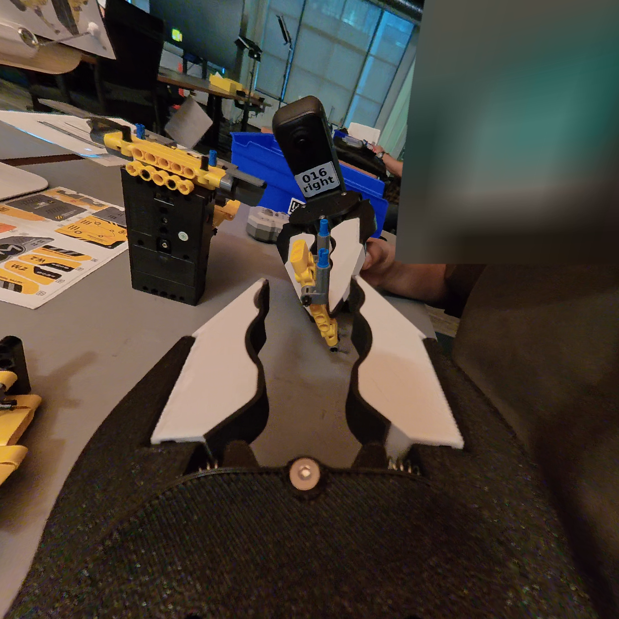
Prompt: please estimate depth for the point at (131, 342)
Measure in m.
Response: approx. 0.194 m

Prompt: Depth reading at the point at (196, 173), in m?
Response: approx. 0.171 m

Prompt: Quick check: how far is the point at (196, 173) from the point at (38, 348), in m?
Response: approx. 0.154 m

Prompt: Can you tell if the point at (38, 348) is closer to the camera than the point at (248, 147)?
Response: yes

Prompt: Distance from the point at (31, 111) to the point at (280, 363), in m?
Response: approx. 3.783 m

